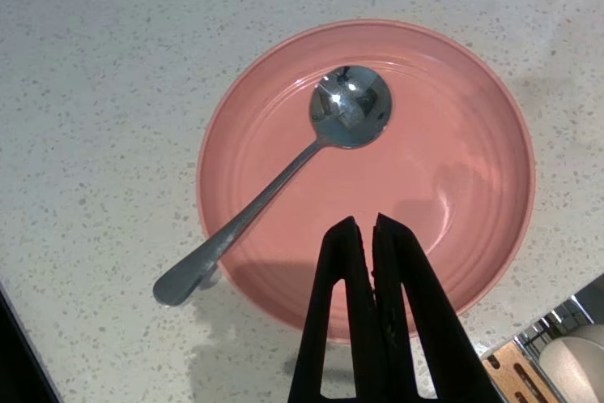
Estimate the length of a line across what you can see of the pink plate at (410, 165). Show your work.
Physical size ≈ 19.7 cm
Edges: (197, 188), (532, 153)
Size in pixels = √((532 - 197)² + (188 - 153)²) = 337 px
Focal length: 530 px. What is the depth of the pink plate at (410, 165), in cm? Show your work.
Depth = focal length · physical size / size in pixels = 530 · 19.7 / 337 = 31.0 cm
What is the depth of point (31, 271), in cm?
36.0
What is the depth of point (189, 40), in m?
0.377
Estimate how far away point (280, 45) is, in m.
0.323
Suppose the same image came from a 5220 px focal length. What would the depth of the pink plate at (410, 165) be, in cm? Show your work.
Depth = focal length · physical size / size in pixels = 5220 · 19.7 / 337 = 305.1 cm
